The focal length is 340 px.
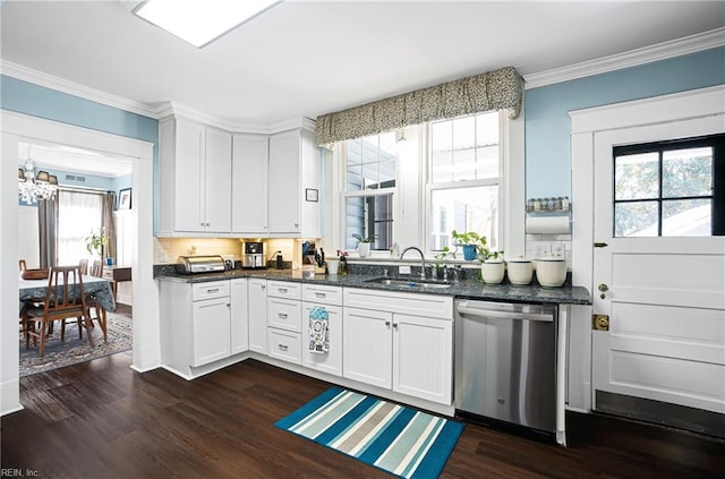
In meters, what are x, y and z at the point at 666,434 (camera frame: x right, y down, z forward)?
(1.98, 1.27, 2.19)

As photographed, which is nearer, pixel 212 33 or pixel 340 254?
pixel 212 33

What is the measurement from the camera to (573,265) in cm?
256

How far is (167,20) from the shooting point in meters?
1.93

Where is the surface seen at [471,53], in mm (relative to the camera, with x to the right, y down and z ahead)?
(775, -1317, 2377)

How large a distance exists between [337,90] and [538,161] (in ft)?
5.92

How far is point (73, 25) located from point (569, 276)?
12.3ft

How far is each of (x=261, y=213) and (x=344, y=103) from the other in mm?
1557

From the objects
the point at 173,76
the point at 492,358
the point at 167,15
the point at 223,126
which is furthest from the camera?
the point at 223,126

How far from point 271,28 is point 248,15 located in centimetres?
20

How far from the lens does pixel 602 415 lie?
2432 millimetres

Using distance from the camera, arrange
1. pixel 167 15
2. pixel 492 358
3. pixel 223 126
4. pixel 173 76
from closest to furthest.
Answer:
pixel 167 15 < pixel 492 358 < pixel 173 76 < pixel 223 126

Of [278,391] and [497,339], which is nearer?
[497,339]

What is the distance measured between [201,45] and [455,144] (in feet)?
7.22

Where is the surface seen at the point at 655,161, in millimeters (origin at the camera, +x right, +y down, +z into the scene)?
(2075, -554, 2377)

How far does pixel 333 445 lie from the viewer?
2.09m

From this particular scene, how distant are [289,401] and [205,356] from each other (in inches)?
41.3

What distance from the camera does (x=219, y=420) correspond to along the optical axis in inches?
94.5

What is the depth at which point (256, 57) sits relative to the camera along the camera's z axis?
2.41 metres

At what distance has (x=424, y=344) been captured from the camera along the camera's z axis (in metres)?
2.50

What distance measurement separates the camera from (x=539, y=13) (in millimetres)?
1939

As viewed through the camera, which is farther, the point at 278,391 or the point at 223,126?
the point at 223,126

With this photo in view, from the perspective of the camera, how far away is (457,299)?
239 centimetres
